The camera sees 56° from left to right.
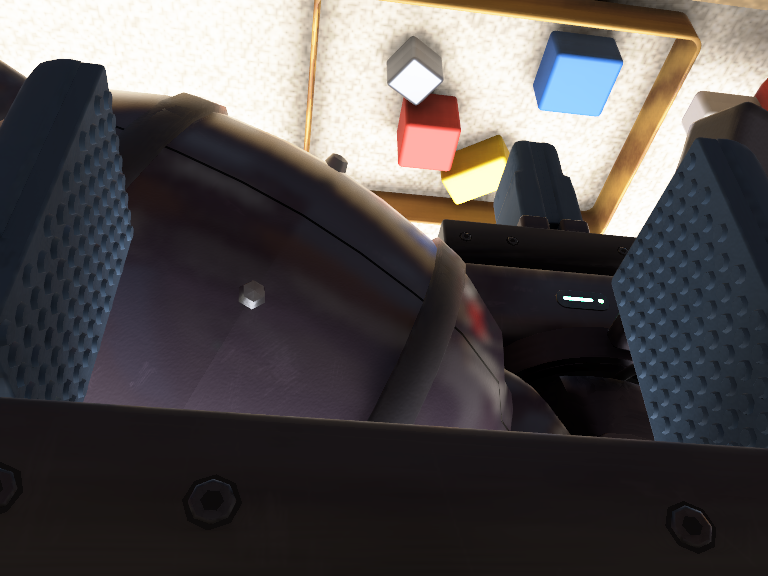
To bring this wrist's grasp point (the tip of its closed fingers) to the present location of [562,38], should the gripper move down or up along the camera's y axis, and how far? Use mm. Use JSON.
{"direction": "up", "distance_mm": 142}

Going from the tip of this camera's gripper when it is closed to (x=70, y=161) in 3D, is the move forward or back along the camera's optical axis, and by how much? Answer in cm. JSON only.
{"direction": "back", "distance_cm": 3.2}

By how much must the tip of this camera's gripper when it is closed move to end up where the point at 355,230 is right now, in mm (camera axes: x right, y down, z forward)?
(-9, 5, 38)

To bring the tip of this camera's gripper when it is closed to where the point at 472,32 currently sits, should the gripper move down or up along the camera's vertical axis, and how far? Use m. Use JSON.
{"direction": "up", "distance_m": 0.148}

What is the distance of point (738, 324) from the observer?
0.346ft

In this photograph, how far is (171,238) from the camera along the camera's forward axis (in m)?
0.148

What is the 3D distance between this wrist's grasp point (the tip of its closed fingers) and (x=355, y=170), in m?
0.437

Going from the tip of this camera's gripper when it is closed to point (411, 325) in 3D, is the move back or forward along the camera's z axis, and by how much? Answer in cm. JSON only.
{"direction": "forward", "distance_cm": 3.2}

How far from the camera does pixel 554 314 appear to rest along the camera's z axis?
24.9 cm

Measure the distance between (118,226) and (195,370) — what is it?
33 millimetres

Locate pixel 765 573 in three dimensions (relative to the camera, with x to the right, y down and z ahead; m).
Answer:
(0.034, 0.026, 0.065)

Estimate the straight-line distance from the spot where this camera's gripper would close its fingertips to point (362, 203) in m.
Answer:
0.050

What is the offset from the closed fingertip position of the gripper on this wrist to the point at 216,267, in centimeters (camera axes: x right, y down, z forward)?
(-3.6, 1.4, 1.8)

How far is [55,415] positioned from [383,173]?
0.509 m

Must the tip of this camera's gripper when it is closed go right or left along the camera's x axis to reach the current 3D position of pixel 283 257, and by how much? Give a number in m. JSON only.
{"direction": "left", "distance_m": 0.023}

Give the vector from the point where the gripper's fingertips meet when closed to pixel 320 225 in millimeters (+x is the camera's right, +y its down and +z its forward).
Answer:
(-16, 4, 32)

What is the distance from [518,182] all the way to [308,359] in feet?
0.593

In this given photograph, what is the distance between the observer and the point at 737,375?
103 millimetres

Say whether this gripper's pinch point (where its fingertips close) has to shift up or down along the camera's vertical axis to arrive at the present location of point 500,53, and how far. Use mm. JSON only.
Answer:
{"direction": "up", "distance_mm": 138}

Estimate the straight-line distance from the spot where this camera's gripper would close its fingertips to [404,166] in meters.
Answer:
0.385
